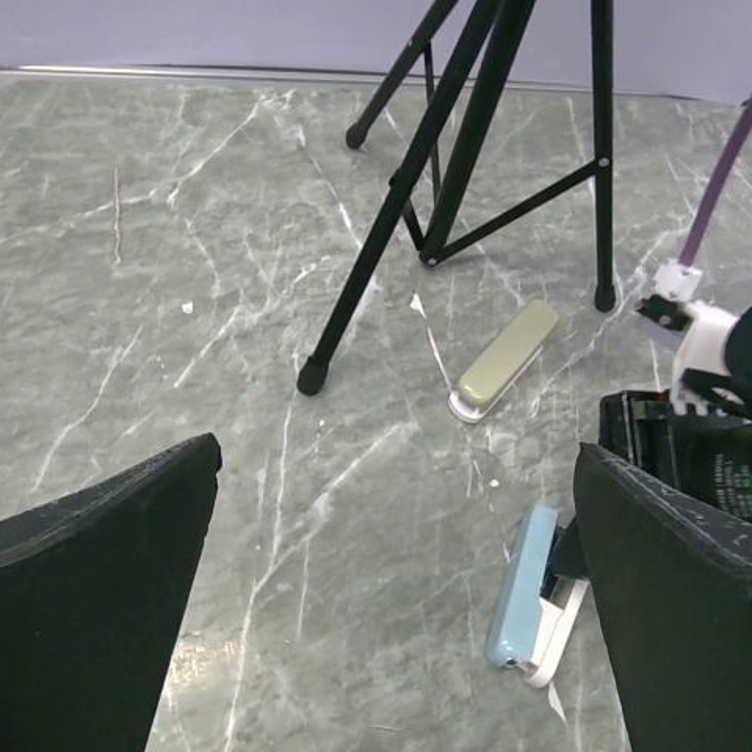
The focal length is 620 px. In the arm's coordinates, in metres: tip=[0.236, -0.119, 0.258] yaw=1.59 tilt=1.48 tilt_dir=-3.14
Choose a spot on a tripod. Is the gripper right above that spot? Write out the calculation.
Tripod: at (495, 22)
Spot straight below the gripper: (306, 647)
Error right in the picture ≈ 0.040 m
Error up in the picture ≈ 0.237 m
Picture right, in the arm's axes = (cos(yaw), sin(yaw)) = (cos(1.59), sin(1.59)) = (-0.019, 1.000)
Picture up, in the arm's axes = (-sin(yaw), cos(yaw)) = (-1.000, -0.019)
Move = error right × picture right + error up × picture up = 0.040 × (-0.019, 1.000) + 0.237 × (-1.000, -0.019) = (-0.238, 0.035) m
Target = tip + move = (0.236, -0.119) + (-0.238, 0.035) = (-0.002, -0.084) m
Distance to move = √((-0.238)² + 0.035²) = 0.241 m
Lined up (within 0.02 m)? 0.241 ≥ 0.02, so no
